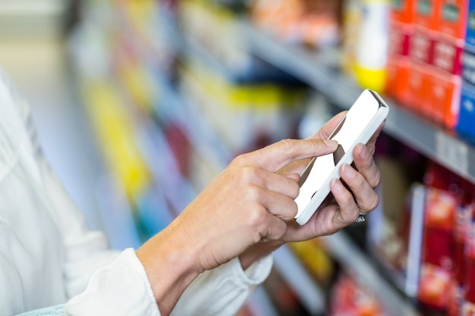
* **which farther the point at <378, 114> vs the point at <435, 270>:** the point at <435, 270>
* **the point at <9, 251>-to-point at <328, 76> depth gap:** 280 mm
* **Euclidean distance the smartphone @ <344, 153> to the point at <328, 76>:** 376 mm
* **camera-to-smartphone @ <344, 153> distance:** 914 mm
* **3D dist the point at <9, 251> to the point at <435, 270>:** 441 mm
